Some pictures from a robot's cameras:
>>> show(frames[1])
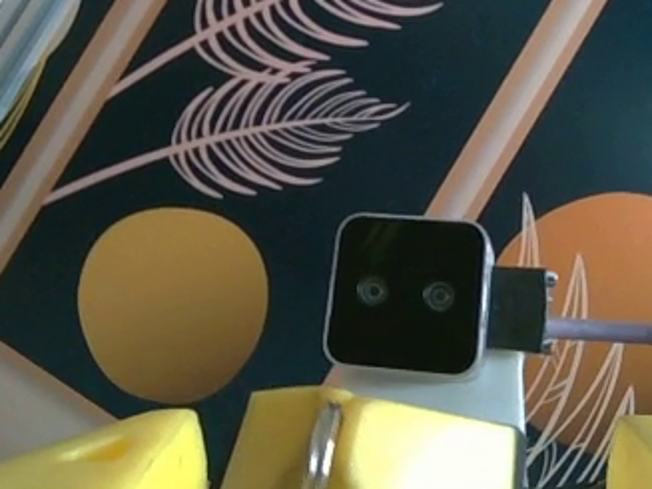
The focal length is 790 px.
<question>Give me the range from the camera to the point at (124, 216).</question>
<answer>74.4 cm</answer>
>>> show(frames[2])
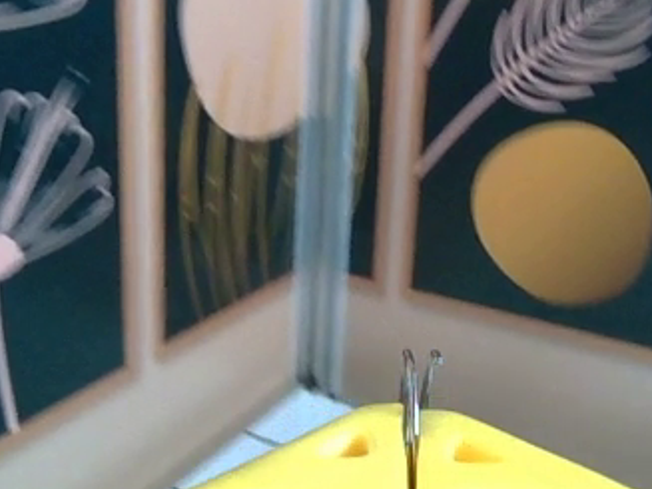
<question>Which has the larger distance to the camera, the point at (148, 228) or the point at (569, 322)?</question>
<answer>The point at (569, 322)</answer>
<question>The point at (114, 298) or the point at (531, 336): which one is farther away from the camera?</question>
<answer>The point at (531, 336)</answer>
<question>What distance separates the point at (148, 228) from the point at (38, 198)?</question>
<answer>11.7 cm</answer>
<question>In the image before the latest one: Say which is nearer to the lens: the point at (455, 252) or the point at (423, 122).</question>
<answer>The point at (455, 252)</answer>
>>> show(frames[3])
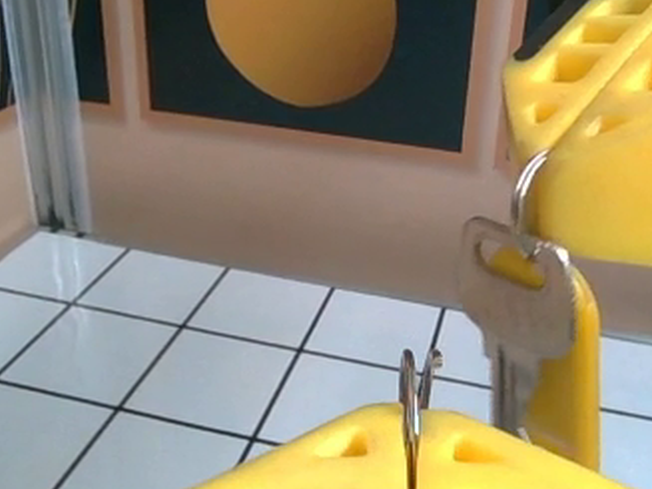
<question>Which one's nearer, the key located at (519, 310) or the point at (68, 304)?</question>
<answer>The key located at (519, 310)</answer>
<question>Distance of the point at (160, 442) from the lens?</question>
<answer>55.2 cm</answer>
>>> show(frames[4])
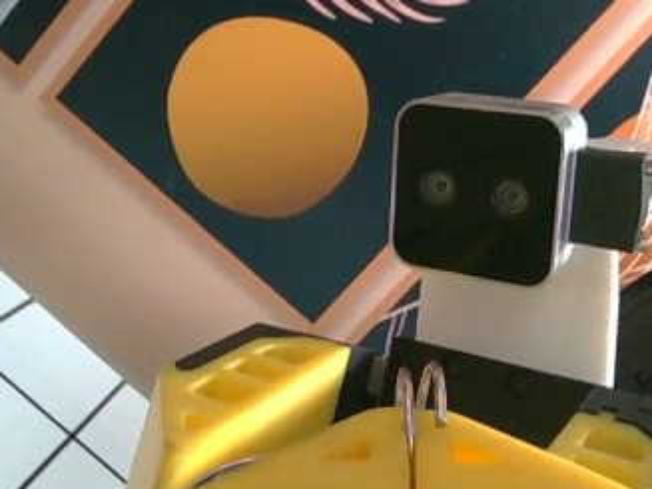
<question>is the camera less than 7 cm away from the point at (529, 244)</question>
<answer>No</answer>
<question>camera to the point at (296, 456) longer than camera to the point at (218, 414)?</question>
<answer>No</answer>
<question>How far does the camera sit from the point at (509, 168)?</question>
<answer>18.0 cm</answer>
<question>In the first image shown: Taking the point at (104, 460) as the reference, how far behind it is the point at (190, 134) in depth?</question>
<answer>64.8 cm</answer>
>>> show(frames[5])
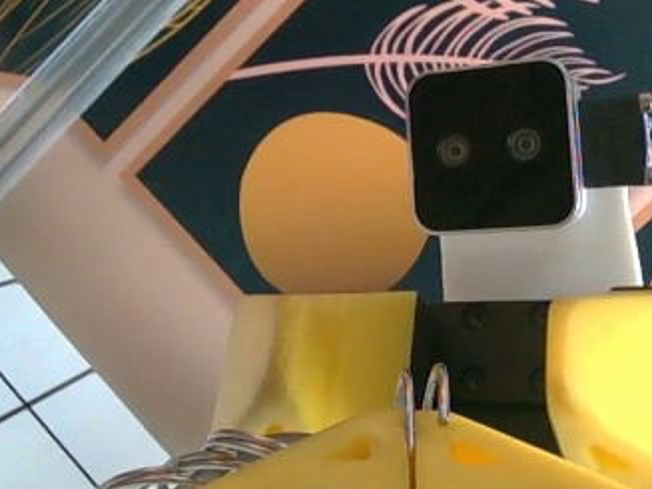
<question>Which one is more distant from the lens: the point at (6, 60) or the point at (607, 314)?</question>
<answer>The point at (6, 60)</answer>
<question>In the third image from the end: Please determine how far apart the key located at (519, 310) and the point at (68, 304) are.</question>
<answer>61.4 cm</answer>
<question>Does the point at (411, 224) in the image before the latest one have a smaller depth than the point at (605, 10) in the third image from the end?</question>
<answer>No</answer>
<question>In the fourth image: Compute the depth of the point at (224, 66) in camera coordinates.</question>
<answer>68.7 cm</answer>
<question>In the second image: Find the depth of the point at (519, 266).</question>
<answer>78.7 cm</answer>
